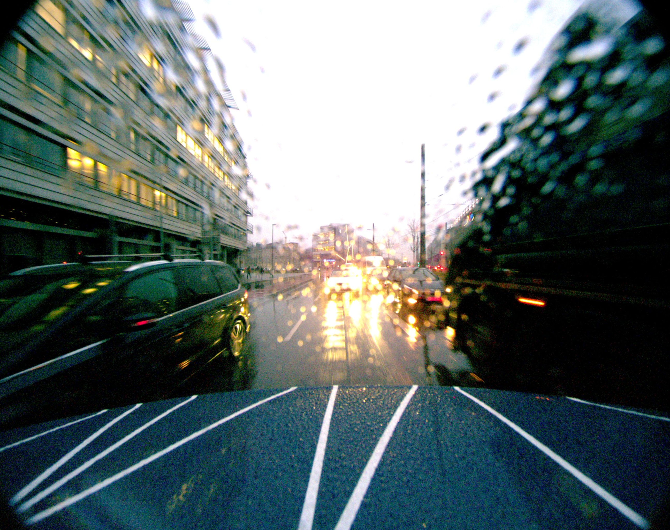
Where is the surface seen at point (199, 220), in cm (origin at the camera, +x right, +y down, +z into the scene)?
(-1389, -482, 2386)

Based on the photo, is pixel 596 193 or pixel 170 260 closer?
pixel 596 193

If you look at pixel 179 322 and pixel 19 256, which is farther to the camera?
pixel 19 256

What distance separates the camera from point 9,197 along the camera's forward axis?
356 inches

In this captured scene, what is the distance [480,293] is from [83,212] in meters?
17.4

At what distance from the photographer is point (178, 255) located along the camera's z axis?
22517 millimetres

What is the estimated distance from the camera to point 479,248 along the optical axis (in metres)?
2.82

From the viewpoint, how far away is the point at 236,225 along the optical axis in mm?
35301

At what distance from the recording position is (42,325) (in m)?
2.76

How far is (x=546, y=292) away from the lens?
214 centimetres

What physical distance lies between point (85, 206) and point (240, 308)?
13960 mm

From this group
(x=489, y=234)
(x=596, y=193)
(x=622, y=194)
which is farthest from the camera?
(x=489, y=234)

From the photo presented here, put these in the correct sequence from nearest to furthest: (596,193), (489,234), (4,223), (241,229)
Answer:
(596,193) → (489,234) → (4,223) → (241,229)

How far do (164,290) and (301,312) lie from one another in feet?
20.4

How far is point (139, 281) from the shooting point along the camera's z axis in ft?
8.36

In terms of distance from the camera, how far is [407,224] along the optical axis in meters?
19.8

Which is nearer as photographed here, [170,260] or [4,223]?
[4,223]

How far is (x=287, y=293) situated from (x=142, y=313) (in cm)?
1324

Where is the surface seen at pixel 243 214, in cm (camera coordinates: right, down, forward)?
(-1519, -868, 3834)

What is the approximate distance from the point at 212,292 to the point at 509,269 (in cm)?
398

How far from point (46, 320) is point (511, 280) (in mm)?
5225

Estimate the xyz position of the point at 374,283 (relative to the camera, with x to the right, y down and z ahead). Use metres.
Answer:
(2.35, 0.98, 14.44)

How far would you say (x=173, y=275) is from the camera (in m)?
3.07
